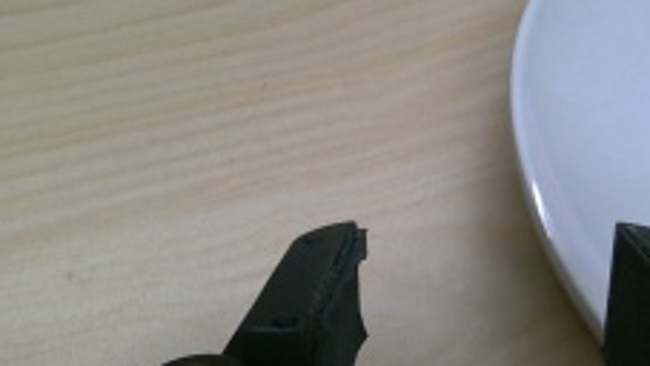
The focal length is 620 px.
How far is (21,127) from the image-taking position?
18.3 cm

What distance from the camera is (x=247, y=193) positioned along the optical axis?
16.8cm

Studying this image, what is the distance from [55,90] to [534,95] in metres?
0.13

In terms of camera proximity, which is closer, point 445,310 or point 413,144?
point 445,310

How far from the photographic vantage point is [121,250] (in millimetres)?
161

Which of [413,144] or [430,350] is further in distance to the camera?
[413,144]

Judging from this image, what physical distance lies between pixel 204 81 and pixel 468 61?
7.8cm

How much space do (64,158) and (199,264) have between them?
4.9 centimetres

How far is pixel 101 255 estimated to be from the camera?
0.16 metres

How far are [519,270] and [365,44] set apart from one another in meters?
0.09

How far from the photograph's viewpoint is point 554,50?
0.550 feet

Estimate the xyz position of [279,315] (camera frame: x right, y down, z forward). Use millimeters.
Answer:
(-5, 16, 76)

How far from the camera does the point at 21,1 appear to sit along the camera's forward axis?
0.21m

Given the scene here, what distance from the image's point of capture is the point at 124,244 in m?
0.16

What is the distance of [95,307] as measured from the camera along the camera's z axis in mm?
153

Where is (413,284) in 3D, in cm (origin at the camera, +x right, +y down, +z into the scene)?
(2.2, 2.5, 15.1)

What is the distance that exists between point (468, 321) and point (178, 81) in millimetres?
107

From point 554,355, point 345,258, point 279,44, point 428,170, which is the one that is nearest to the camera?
point 345,258

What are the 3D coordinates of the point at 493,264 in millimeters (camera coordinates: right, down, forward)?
(43, 21, 153)

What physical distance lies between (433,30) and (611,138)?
0.220 ft

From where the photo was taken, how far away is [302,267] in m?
0.09

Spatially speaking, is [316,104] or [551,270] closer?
[551,270]

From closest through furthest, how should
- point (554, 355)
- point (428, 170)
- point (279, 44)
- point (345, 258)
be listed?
point (345, 258)
point (554, 355)
point (428, 170)
point (279, 44)
